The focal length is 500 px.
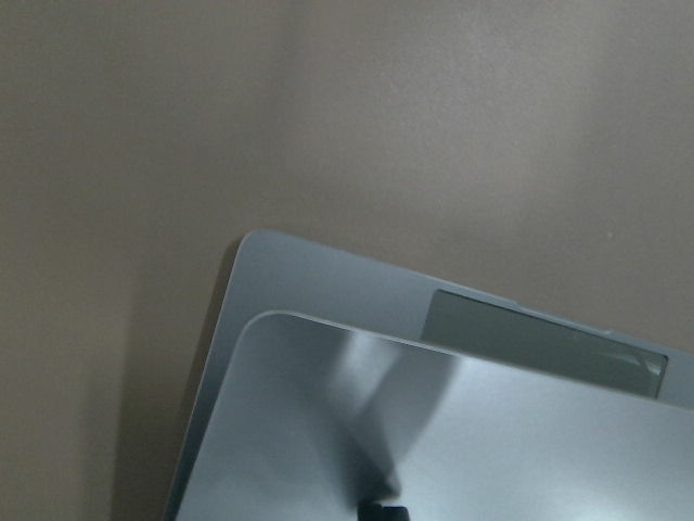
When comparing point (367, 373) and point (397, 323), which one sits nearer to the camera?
point (367, 373)

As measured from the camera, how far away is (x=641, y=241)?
0.25 meters

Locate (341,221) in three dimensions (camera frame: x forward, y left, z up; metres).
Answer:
(0.212, 0.003, 0.017)

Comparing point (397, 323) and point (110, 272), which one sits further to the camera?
point (397, 323)

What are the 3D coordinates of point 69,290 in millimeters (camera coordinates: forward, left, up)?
(188, 104, -10)

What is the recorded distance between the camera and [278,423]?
0.17 m

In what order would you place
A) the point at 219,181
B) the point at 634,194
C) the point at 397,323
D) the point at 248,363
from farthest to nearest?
the point at 634,194 → the point at 397,323 → the point at 219,181 → the point at 248,363

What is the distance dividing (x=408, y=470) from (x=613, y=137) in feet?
0.59

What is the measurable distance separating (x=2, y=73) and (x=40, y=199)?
0.04 meters

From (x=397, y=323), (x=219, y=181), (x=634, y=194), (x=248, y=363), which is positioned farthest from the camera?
(x=634, y=194)

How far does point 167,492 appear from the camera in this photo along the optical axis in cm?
20.4

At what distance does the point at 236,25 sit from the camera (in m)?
0.19

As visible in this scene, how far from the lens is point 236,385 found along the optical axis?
0.573 ft

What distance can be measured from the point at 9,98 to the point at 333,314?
0.14 m

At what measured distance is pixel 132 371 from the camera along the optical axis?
19.7 centimetres

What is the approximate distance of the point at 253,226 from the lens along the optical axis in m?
0.20

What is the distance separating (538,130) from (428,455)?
151 millimetres

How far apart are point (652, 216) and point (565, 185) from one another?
53 mm

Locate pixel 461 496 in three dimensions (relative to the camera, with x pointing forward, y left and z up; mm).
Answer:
(182, -41, -85)

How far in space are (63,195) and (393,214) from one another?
0.13m

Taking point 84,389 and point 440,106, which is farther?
point 440,106

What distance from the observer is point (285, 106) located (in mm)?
201

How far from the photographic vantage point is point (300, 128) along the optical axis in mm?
204
